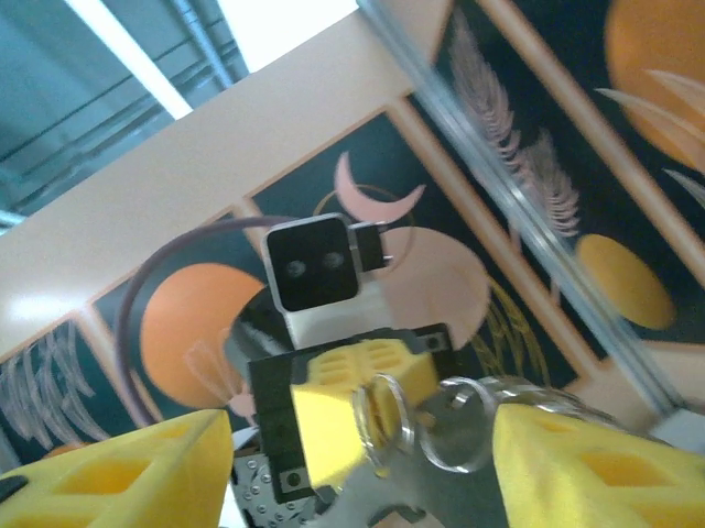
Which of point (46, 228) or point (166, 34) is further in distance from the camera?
point (166, 34)

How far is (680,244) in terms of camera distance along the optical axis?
1.737 feet

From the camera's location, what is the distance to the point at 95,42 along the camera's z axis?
8.271ft

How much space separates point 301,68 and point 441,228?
0.409 m

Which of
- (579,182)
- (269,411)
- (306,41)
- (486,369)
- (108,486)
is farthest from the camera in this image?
(306,41)

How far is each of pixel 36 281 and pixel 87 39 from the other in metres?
2.354

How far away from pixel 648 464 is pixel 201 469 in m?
0.074

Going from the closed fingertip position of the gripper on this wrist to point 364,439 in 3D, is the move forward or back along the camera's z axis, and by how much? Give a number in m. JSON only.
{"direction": "forward", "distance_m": 0.030}

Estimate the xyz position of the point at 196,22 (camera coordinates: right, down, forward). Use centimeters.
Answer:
(-86.3, -136.7, 239.3)

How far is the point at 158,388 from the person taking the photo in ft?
2.558

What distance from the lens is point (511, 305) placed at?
78.9 cm

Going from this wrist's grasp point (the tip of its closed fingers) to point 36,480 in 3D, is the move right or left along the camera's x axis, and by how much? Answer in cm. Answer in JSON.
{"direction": "left", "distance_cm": 4.8}

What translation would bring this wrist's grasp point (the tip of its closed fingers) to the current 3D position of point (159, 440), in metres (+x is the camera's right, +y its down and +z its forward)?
(-0.036, -0.005, -0.018)

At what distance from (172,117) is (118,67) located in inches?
16.56

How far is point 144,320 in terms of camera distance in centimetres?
79.2

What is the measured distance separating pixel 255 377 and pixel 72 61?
3119 mm

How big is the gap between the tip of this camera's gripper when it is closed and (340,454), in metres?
0.045

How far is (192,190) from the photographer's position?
0.813 m

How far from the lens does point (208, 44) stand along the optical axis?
2.552 metres

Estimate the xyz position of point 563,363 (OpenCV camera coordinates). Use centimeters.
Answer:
(37.8, 17.0, 77.5)

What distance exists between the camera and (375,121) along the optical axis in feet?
2.718

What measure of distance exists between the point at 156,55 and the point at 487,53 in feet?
9.432

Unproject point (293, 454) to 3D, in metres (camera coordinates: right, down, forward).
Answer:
(-0.027, 0.085, 0.198)

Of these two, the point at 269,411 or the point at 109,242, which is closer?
the point at 269,411

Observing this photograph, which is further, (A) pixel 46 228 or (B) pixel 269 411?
(A) pixel 46 228

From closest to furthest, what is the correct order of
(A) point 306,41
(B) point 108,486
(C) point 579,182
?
(B) point 108,486 → (C) point 579,182 → (A) point 306,41

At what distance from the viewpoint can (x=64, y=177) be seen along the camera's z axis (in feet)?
9.160
